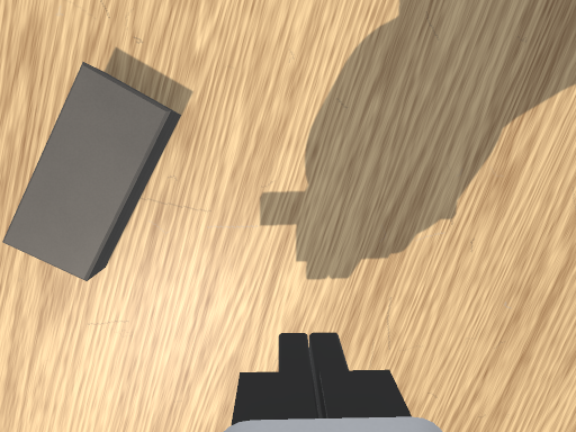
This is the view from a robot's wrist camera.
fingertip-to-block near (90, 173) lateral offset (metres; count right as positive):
-0.084
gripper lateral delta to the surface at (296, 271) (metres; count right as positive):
-0.002
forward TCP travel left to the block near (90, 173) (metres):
0.028
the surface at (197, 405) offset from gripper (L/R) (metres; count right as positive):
-0.053
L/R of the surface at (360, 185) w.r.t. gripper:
right
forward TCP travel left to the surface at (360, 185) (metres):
0.052
